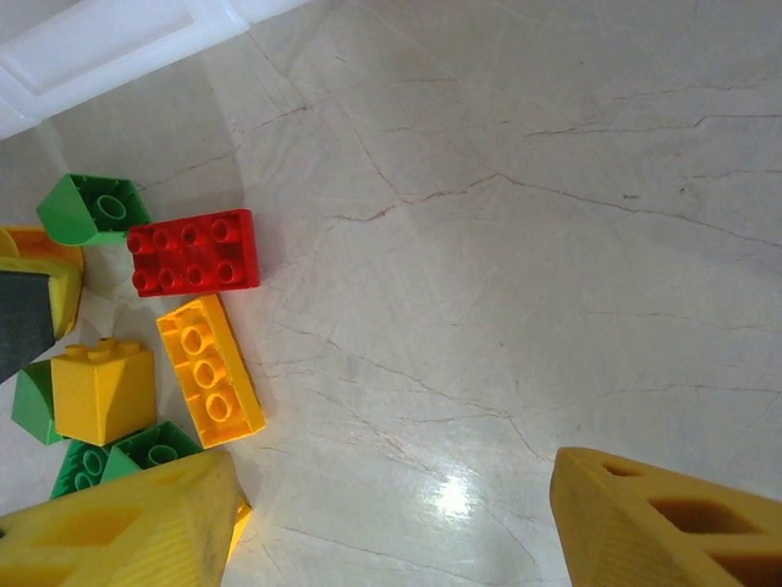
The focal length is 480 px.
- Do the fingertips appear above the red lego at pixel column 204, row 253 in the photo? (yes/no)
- no
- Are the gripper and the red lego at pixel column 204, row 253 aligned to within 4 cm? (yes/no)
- no
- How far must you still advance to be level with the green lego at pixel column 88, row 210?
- 13.1 cm
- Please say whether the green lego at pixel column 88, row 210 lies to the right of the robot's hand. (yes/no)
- no
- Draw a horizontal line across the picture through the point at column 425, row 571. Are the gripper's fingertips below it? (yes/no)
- no
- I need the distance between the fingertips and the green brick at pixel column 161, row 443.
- 18.4 cm
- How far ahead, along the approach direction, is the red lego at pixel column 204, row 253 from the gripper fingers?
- 11.6 cm
